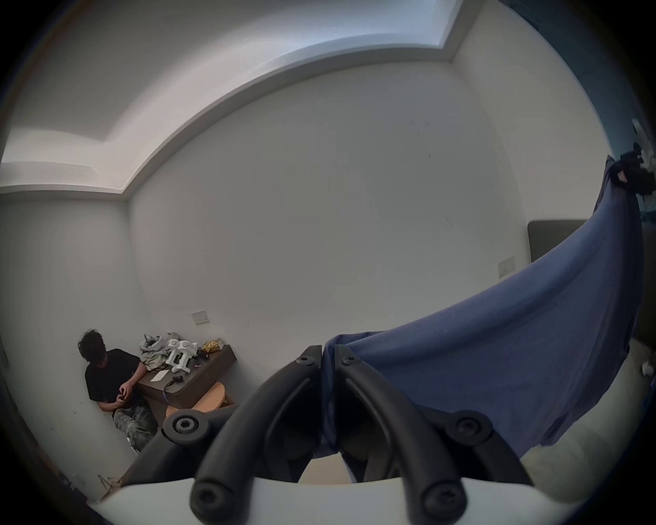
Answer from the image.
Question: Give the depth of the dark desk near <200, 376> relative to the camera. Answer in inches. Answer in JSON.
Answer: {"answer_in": 34.5}

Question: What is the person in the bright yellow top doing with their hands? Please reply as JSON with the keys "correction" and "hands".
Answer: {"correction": "The person's top is black, not bright yellow.", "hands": "held together in front of them"}

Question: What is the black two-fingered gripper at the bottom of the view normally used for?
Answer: Grasping and holding objects

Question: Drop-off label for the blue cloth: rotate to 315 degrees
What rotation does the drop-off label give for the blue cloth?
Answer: The label gives a rotation of 315 degrees.

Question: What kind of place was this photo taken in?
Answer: It was taken indoors, in a room with plain white walls.

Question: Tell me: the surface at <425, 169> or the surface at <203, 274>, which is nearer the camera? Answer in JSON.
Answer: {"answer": "surface at <425, 169>"}

